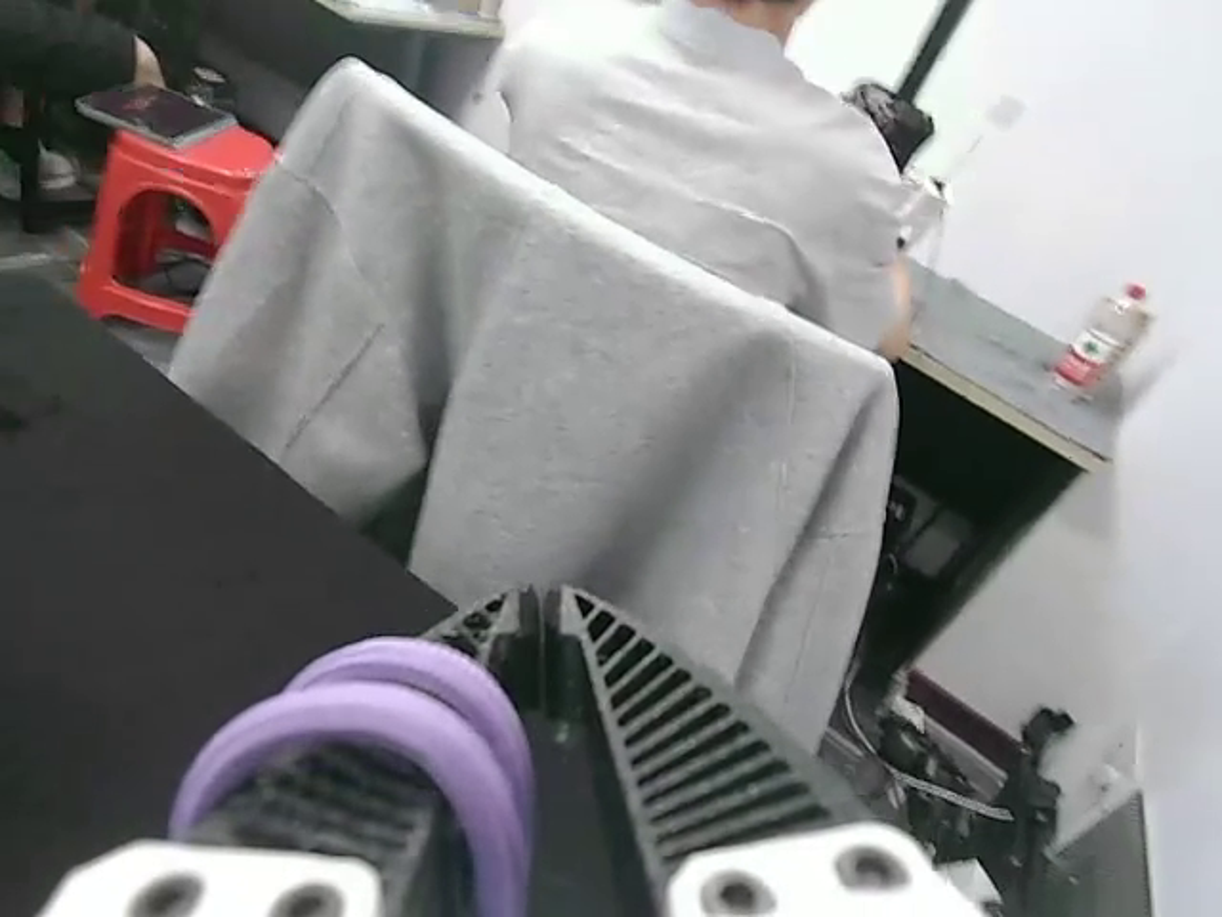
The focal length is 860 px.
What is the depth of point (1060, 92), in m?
1.636
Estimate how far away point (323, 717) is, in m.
0.092
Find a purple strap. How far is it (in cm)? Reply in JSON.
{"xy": [401, 721], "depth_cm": 9.3}
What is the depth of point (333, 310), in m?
0.653
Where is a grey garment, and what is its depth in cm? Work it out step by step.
Pixel: (634, 434)
Endpoints: (235, 235), (866, 593)
Span in the image = sqrt((866 - 235)**2 + (593 - 235)**2) = 725 px
Actual span ~ 54.5 cm
Distance = focal length * actual span / span in the image = 860 * 54.5 / 725 = 64.6 cm
